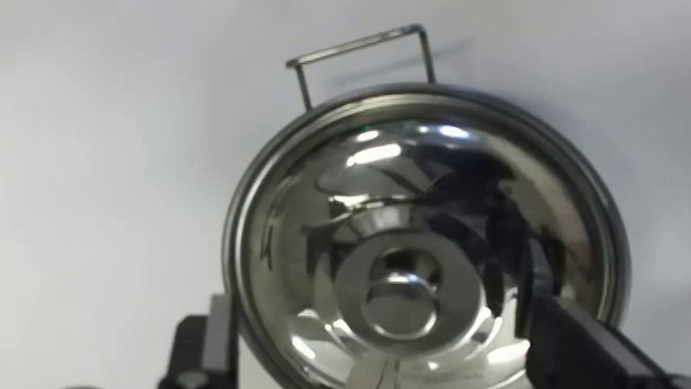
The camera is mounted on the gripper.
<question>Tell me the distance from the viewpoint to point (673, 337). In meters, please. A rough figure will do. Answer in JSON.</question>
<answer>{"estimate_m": 0.21}</answer>
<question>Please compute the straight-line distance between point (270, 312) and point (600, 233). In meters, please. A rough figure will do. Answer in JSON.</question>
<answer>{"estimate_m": 0.09}</answer>
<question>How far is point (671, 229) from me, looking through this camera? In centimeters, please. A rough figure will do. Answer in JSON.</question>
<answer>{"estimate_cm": 20}</answer>
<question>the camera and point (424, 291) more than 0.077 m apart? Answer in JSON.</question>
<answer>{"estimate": true}</answer>
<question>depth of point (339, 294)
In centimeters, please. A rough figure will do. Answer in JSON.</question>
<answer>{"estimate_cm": 19}</answer>
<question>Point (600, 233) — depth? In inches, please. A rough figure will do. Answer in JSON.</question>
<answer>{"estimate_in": 7}</answer>
